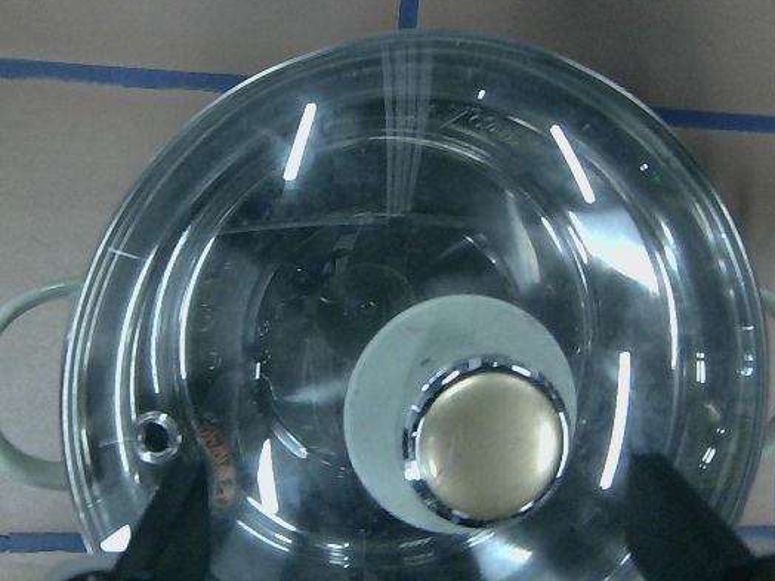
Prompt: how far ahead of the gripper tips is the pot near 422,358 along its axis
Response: 1.0 in.

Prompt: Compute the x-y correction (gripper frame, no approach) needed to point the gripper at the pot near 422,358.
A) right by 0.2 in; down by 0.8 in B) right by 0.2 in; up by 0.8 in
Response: B

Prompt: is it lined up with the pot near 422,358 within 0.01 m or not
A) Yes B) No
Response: B

